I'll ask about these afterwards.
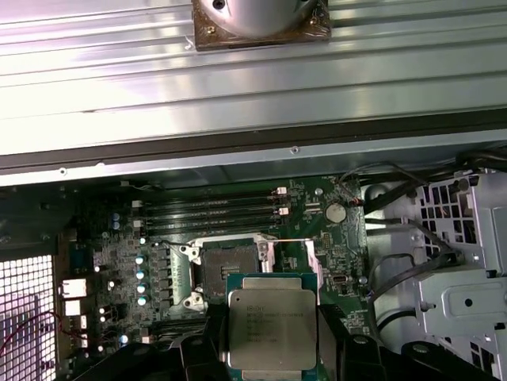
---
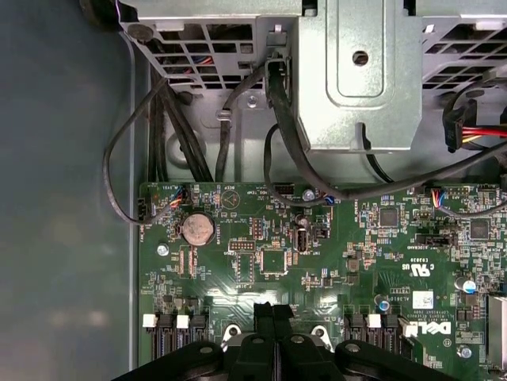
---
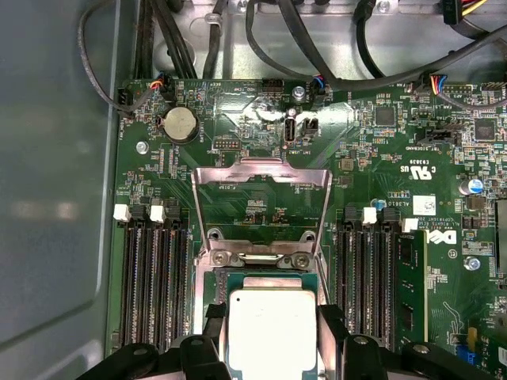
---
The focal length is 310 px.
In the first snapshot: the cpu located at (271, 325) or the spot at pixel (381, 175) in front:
cpu located at (271, 325)
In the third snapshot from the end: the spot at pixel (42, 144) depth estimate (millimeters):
366
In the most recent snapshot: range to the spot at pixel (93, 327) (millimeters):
174
